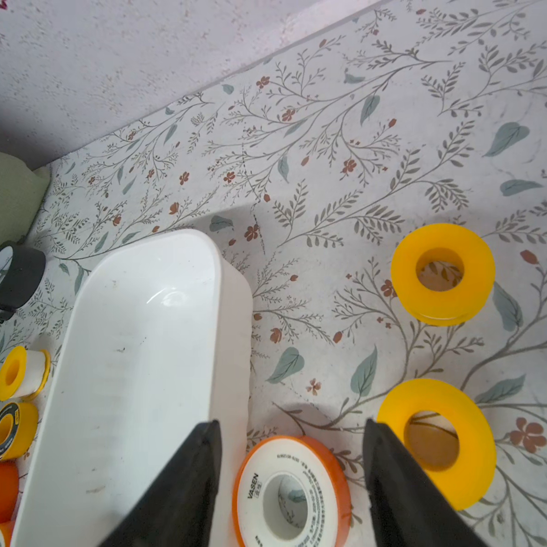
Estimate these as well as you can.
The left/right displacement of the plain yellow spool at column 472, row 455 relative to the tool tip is 91 millimetres to the right.
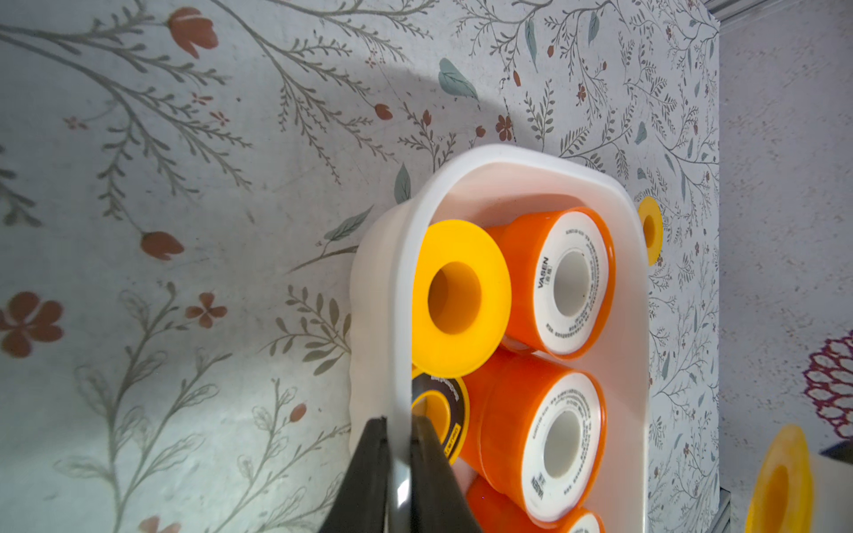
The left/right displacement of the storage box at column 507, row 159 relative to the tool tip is 38 millimetres to the right.
